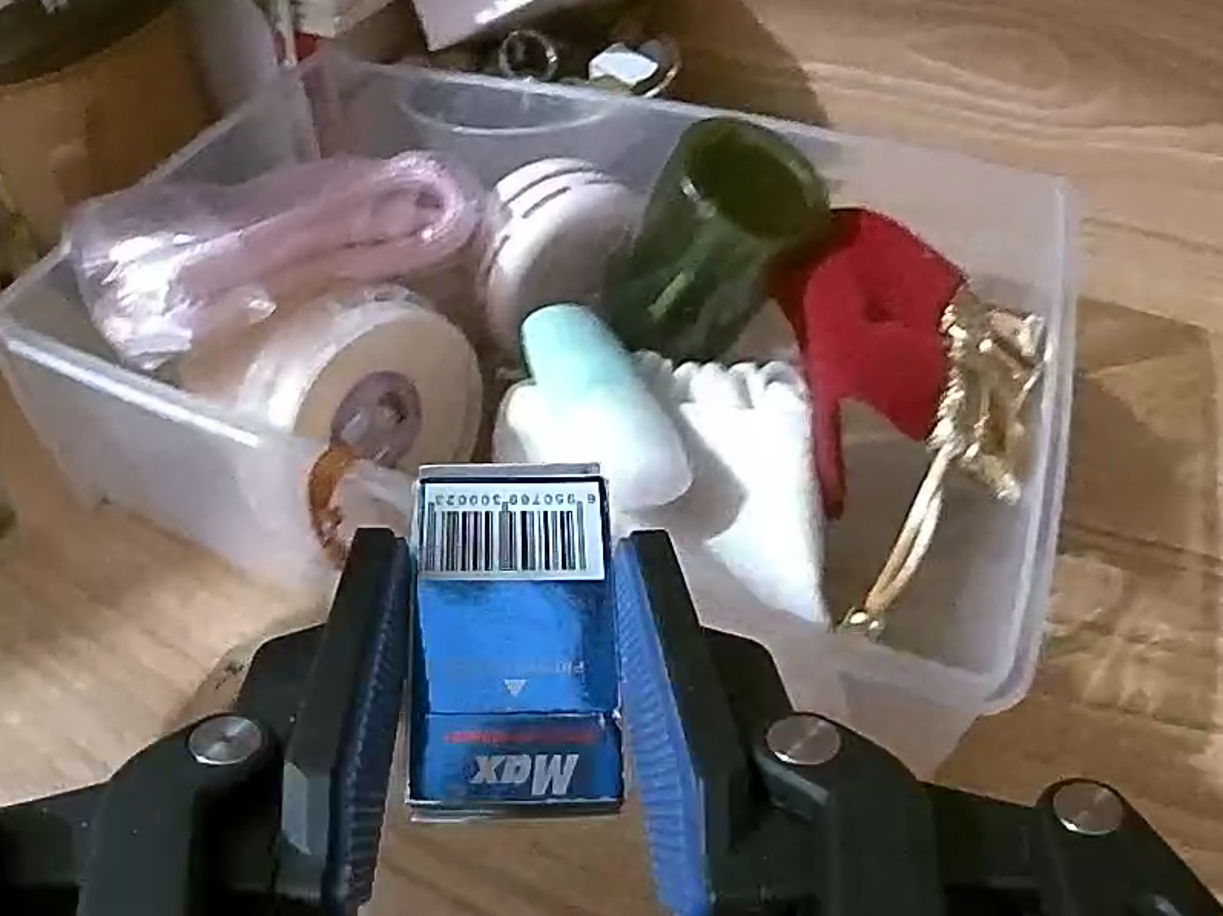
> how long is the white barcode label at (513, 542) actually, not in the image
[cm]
~2.4 centimetres
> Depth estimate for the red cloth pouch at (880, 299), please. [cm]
~19.4 centimetres
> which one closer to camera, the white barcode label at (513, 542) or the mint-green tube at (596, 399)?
The white barcode label
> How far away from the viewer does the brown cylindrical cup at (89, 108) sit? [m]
~0.299 metres
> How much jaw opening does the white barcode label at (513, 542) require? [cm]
~1.4 centimetres
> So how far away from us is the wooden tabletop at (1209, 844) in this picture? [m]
~0.148 metres
